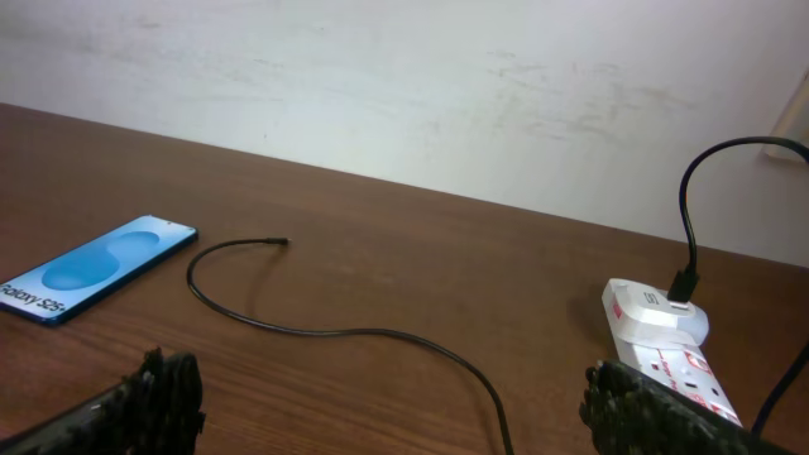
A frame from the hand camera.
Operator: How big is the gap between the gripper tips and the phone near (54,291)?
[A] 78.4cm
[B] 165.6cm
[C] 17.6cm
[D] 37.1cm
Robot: D
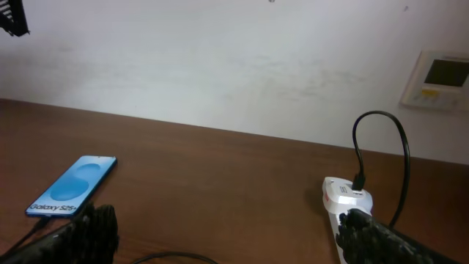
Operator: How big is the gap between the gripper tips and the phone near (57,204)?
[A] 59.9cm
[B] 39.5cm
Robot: B
